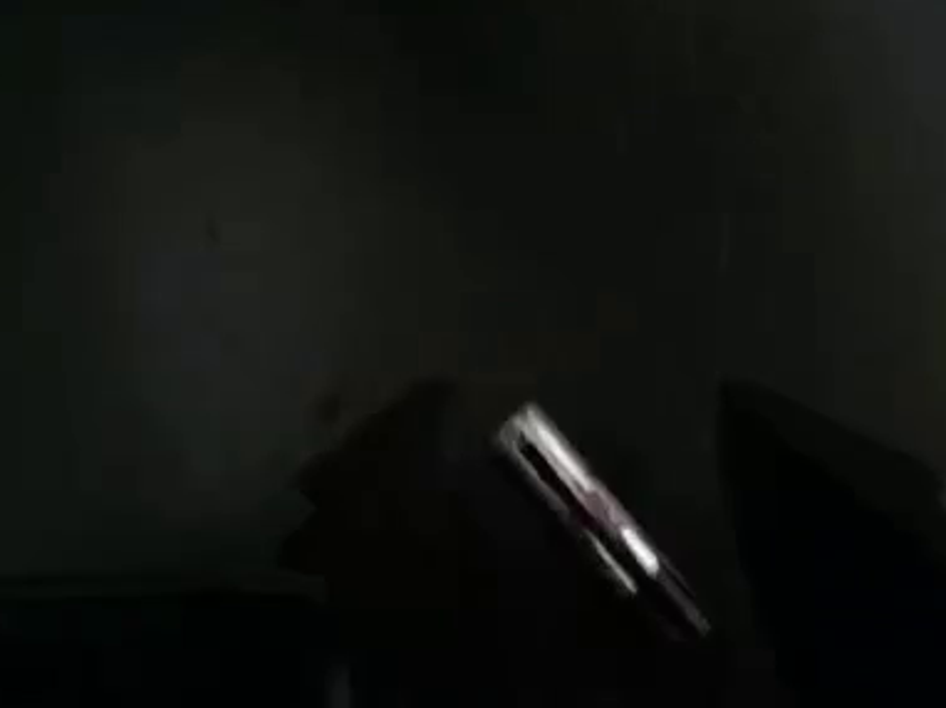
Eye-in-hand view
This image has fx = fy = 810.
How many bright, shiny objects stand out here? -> Just one.
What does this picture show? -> It is a very dark, blurry view in which little can be made out beyond a long, narrow, shiny object lying at a slant, with black shapes around the lower edges.
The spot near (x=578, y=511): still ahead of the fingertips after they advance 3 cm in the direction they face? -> No
